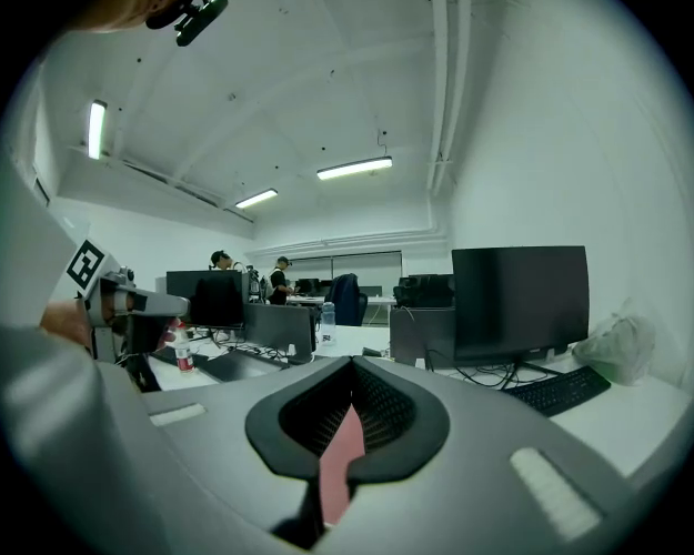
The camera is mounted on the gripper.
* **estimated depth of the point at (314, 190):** 3650 millimeters.
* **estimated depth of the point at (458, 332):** 456 millimeters.
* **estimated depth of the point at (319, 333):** 1138 millimeters.
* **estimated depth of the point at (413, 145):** 2149 millimeters.
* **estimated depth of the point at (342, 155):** 2662 millimeters.
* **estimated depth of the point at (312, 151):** 2540 millimeters.
